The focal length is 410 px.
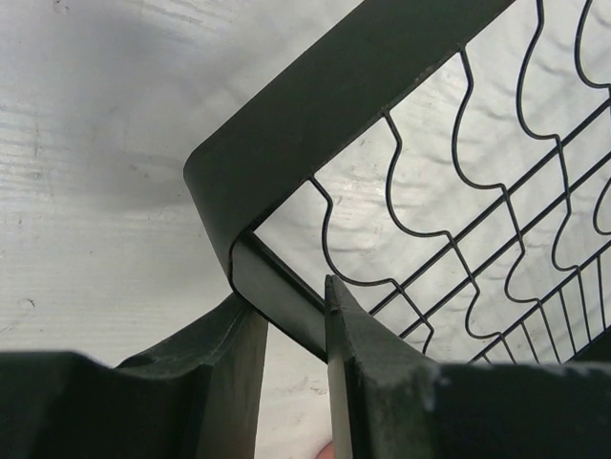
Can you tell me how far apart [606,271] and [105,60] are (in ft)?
1.35

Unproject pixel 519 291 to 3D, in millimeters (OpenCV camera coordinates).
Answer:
(167, 48, 317)

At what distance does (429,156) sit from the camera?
0.672 ft

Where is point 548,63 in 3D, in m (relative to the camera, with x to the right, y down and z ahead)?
(0.122, -0.083, 0.204)

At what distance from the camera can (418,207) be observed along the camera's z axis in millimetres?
221

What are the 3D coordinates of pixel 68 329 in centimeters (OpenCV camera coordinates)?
(-10.0, 4.2, 17.4)

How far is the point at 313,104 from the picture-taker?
0.376 ft

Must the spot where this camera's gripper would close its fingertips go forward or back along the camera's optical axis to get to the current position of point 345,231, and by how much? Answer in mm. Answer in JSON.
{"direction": "forward", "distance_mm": 60}

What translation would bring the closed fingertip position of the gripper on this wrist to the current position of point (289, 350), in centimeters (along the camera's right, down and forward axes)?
(-0.6, 5.2, 9.3)

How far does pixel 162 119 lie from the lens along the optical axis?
146mm

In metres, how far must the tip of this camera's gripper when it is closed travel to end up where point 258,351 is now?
0.03

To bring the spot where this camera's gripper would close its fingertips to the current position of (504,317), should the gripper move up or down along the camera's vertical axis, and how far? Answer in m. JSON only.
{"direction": "down", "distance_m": 0.053}

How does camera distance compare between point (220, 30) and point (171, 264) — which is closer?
point (220, 30)

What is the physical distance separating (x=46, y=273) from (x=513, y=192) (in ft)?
0.81

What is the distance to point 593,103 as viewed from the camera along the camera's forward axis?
234 millimetres

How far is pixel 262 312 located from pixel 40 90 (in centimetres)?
9.6

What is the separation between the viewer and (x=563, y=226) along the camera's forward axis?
29.0 cm

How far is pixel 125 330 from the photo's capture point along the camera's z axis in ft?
0.61

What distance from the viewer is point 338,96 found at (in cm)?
11.1

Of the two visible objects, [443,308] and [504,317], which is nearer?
[443,308]

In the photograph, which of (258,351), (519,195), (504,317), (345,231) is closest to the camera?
(258,351)

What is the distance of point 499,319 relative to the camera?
32.9 centimetres

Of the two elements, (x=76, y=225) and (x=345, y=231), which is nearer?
(x=76, y=225)

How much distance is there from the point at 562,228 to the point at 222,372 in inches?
11.55

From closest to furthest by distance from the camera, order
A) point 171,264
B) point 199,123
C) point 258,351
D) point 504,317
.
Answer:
point 258,351, point 199,123, point 171,264, point 504,317

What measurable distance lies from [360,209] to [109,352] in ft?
0.45

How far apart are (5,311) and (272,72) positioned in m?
0.14
